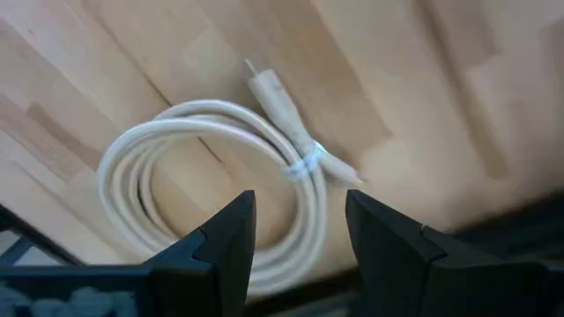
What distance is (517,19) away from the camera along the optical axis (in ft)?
0.439

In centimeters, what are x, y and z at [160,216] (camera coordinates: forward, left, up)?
(22.2, 9.2, -4.4)

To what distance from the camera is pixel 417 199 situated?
0.197 metres

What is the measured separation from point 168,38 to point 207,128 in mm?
53

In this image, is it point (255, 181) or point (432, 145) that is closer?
point (432, 145)

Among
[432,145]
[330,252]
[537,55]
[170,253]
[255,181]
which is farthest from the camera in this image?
[330,252]

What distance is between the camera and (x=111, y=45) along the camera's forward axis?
0.163m

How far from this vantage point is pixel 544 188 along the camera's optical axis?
0.592 ft

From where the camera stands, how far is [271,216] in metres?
0.221

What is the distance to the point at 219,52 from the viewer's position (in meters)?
0.159

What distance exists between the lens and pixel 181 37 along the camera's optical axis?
15.7 centimetres

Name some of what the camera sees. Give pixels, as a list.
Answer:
- coil (221, 207)

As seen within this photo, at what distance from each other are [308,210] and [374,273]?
11.0 cm

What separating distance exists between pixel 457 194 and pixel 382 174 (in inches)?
2.05

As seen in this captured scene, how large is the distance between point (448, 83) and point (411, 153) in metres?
0.046

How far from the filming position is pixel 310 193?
18.6 cm

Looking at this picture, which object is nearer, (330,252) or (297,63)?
(297,63)

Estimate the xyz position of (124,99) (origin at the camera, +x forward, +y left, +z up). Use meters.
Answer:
(0.184, 0.099, 0.037)
